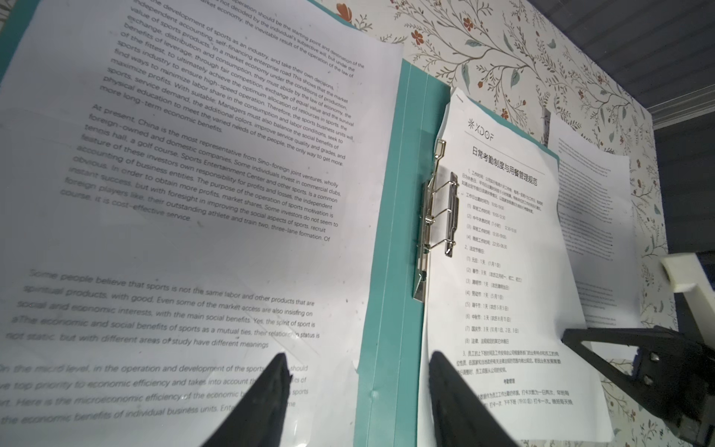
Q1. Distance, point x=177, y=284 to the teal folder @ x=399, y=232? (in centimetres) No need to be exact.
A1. around 15cm

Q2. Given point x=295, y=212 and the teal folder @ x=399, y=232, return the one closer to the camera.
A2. point x=295, y=212

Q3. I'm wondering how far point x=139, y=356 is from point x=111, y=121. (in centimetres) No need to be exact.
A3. around 12cm

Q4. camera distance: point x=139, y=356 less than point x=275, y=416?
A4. no

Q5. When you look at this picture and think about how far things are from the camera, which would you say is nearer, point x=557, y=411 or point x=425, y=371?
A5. point x=425, y=371

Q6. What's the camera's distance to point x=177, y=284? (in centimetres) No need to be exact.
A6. around 14cm

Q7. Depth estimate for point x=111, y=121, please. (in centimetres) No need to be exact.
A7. around 13cm

